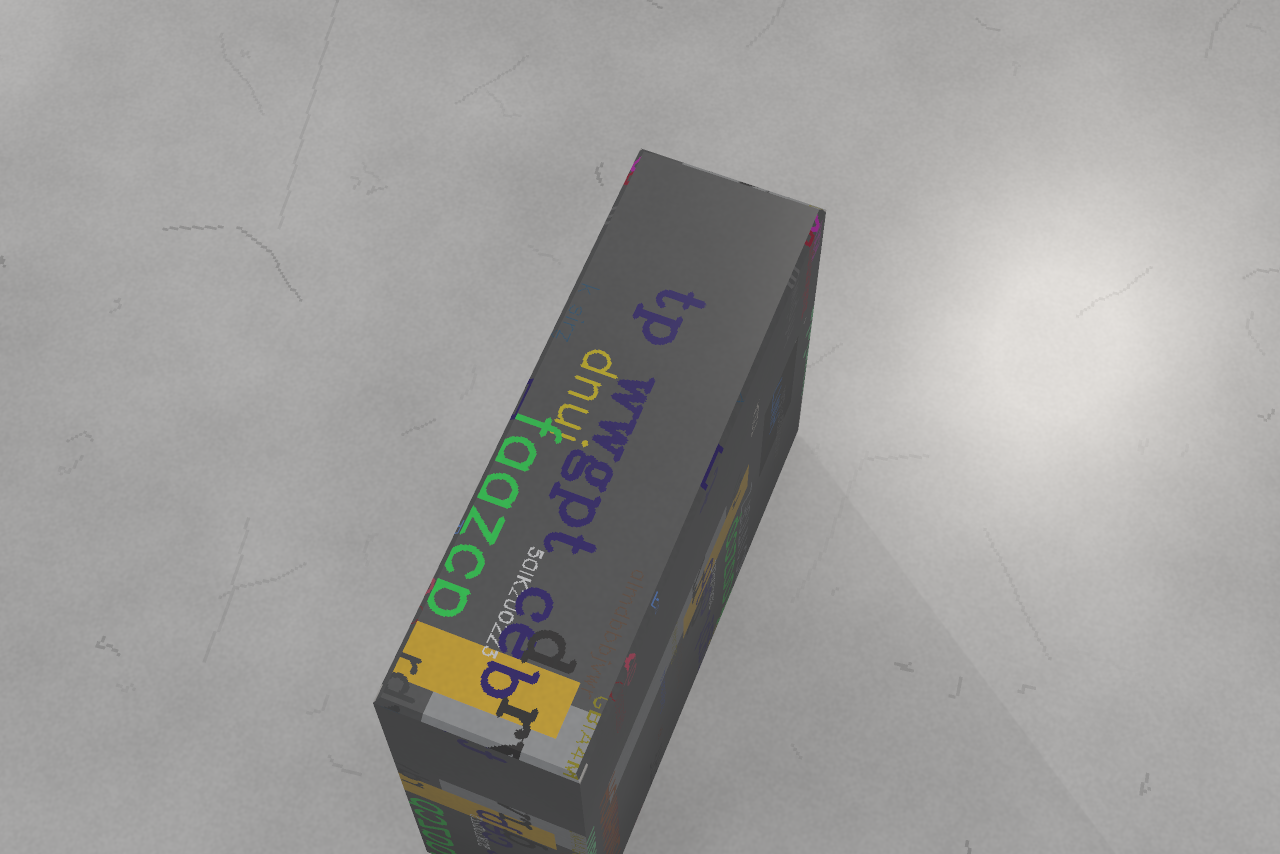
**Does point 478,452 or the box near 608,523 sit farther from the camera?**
point 478,452

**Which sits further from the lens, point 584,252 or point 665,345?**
point 584,252

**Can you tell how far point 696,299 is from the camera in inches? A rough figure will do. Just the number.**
11

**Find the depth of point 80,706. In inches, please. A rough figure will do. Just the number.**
13

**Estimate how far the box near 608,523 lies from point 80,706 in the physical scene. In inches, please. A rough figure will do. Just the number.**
4

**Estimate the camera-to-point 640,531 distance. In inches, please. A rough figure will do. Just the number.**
11

